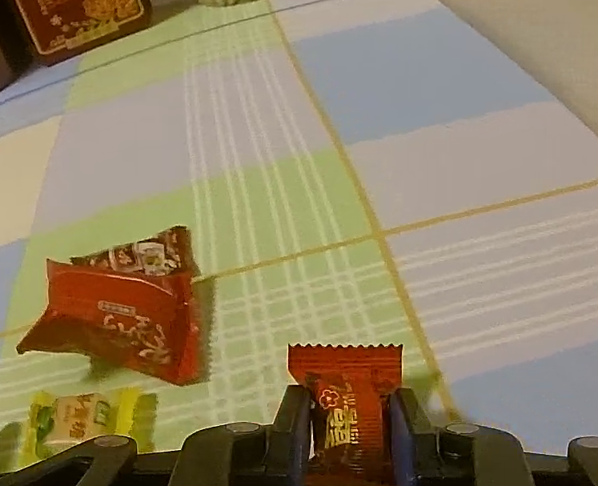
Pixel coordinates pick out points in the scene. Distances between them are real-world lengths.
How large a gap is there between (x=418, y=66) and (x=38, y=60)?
1.265 feet

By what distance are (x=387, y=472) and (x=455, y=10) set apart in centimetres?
36.8

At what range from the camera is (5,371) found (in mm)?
235

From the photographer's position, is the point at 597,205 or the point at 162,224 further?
the point at 162,224

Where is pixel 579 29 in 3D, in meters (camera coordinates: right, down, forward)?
(0.134, -0.105, 0.254)

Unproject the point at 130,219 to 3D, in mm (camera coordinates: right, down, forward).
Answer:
(-85, -12, 293)

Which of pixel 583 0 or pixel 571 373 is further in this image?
pixel 583 0

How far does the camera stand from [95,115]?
0.398m

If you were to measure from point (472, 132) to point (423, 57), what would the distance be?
92 mm

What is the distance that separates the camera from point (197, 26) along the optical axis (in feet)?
1.569

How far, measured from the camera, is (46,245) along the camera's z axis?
0.974 ft

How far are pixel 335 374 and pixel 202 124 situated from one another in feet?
0.772

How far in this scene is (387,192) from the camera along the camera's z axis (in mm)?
263

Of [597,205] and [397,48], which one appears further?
[397,48]

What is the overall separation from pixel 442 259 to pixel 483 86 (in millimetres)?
135

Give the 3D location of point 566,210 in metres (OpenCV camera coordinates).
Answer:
(0.110, -0.014, 0.229)

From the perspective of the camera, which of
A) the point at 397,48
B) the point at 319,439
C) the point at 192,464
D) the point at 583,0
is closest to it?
the point at 192,464

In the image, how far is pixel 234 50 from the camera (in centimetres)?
42.1

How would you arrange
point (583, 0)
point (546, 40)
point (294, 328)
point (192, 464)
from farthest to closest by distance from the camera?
point (546, 40)
point (583, 0)
point (294, 328)
point (192, 464)

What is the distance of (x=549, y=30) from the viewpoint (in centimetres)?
28.5

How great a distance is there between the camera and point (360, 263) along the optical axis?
0.768 ft

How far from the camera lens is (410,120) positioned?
30.1 centimetres

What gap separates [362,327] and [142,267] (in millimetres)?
92
